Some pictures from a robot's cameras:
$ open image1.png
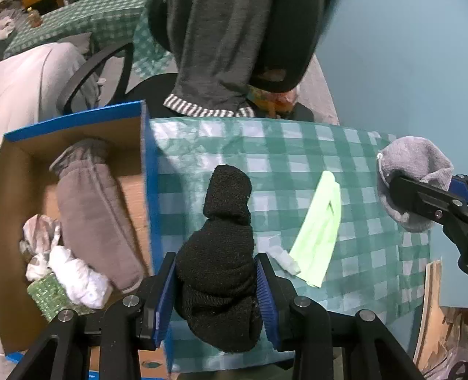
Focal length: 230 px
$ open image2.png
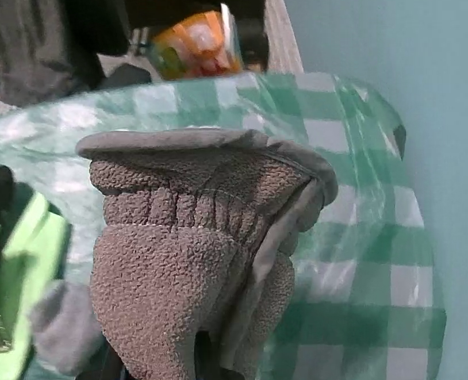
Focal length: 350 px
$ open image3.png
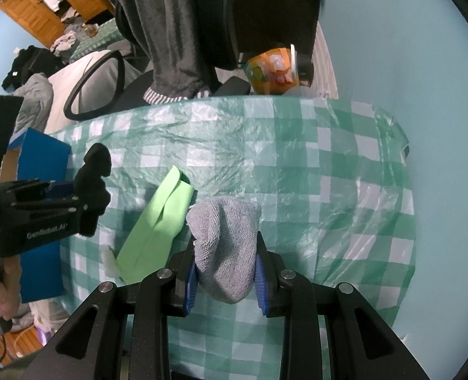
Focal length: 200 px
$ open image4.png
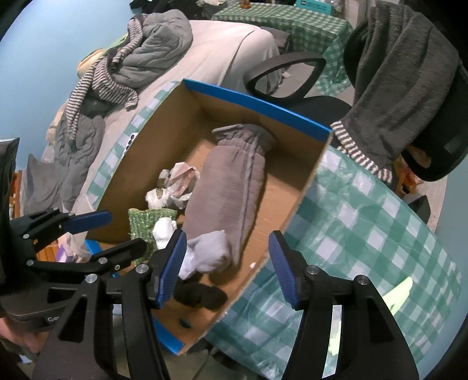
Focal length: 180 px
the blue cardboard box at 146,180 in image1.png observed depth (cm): 20.5
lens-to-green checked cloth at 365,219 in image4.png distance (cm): 21.4
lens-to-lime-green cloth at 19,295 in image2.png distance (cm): 21.7
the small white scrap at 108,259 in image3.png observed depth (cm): 21.1
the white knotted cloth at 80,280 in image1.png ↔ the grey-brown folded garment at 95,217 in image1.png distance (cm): 8.0
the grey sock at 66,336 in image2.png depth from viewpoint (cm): 18.1
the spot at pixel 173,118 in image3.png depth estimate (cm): 24.4
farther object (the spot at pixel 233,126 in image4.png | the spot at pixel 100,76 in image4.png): spot at pixel 100,76 in image4.png
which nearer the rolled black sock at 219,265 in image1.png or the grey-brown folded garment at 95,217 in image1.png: rolled black sock
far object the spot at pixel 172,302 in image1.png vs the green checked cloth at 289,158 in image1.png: green checked cloth at 289,158 in image1.png
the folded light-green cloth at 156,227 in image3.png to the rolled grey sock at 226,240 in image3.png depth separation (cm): 11.1
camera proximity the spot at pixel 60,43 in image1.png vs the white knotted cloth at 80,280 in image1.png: white knotted cloth at 80,280 in image1.png
